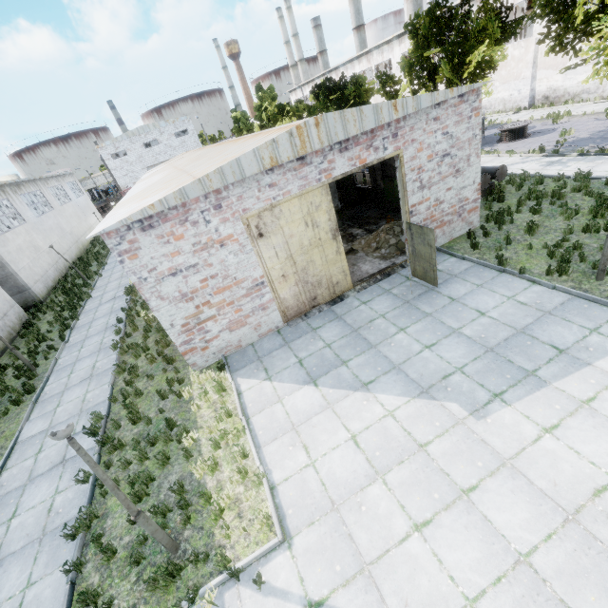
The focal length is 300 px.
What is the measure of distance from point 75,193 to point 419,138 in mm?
53295

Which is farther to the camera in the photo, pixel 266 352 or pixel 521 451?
pixel 266 352

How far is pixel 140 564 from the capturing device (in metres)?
5.73

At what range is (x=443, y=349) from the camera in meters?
7.88

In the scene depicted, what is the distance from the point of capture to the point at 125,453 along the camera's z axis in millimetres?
8078

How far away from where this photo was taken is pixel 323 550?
5086mm

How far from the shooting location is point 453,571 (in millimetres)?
4430

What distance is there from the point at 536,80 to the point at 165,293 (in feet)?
117

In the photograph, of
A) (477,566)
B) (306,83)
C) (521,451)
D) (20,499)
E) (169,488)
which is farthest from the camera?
(306,83)

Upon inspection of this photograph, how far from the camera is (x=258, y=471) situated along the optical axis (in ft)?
21.6

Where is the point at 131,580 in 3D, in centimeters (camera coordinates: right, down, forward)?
(-315, 505, 555)

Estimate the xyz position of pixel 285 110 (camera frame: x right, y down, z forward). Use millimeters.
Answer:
(-1947, -20320, 31953)

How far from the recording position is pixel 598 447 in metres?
5.15

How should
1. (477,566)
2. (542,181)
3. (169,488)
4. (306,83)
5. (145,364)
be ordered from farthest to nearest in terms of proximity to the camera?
1. (306,83)
2. (542,181)
3. (145,364)
4. (169,488)
5. (477,566)

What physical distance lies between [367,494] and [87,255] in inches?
1422

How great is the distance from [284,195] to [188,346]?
5.54 metres

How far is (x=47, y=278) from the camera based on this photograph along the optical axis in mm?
24109

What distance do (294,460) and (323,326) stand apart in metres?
4.53

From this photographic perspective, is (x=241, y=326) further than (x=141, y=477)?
Yes

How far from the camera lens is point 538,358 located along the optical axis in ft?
22.5

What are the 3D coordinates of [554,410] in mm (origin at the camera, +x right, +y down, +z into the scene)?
(4812, 2054, 5844)

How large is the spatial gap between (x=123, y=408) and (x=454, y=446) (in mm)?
9093
